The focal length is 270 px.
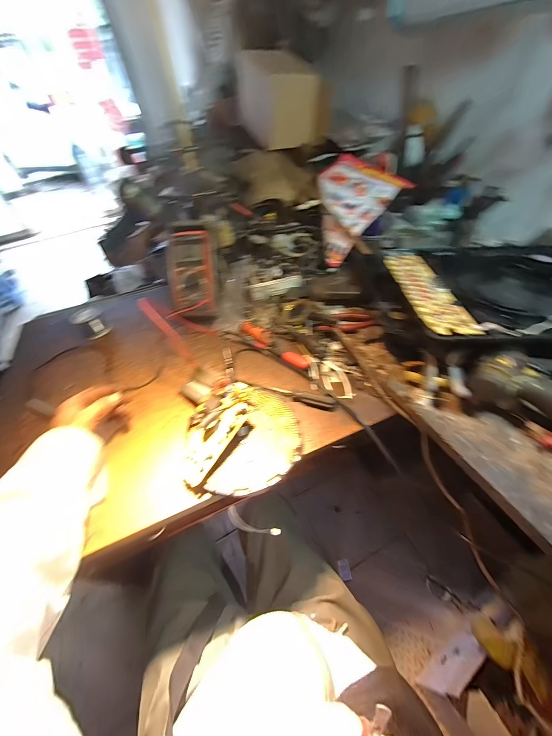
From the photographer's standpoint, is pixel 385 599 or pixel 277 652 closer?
pixel 277 652

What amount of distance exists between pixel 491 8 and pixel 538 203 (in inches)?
16.70

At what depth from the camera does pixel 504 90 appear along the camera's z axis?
629 millimetres

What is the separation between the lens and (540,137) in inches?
23.86

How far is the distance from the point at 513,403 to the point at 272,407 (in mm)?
371

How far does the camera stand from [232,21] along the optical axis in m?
1.181

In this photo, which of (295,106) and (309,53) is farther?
(309,53)

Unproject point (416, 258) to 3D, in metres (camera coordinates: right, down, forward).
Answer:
(0.299, -0.234, 0.567)

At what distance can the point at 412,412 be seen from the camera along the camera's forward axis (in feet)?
1.419

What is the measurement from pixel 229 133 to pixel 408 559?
1.598 metres

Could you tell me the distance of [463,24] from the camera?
0.628m

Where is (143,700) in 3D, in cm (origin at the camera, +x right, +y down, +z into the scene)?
(-22.2, 55.9, 44.7)

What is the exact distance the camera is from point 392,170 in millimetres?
729

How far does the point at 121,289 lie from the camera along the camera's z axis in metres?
1.964

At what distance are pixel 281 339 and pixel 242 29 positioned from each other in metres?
1.612

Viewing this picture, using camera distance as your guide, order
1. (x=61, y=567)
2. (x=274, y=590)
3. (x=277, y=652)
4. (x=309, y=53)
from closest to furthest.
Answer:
(x=61, y=567)
(x=277, y=652)
(x=274, y=590)
(x=309, y=53)

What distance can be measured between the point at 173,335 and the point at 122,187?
39.5cm

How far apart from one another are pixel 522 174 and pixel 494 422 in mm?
696

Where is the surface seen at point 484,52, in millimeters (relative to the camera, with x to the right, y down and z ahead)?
(488, -740, 625)

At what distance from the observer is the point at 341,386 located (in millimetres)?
488

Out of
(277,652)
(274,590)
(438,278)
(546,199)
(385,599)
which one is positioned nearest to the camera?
(277,652)

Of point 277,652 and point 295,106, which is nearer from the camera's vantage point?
point 277,652

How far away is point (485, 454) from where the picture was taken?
36.9 centimetres
